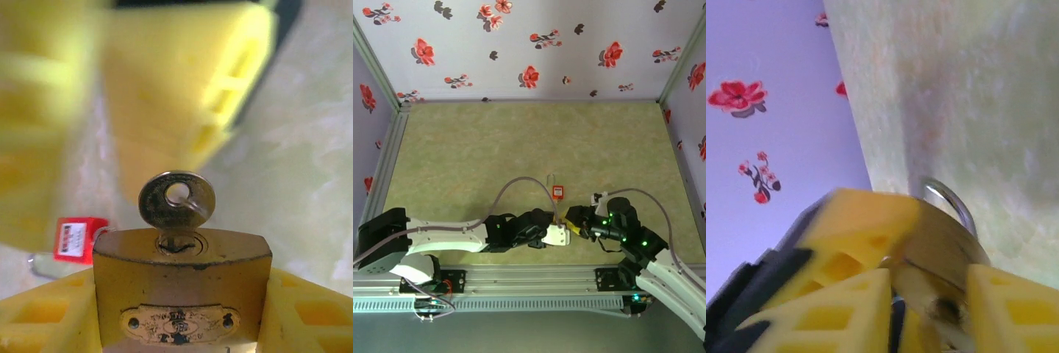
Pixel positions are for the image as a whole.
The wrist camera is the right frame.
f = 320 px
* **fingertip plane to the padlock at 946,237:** 0.020 m
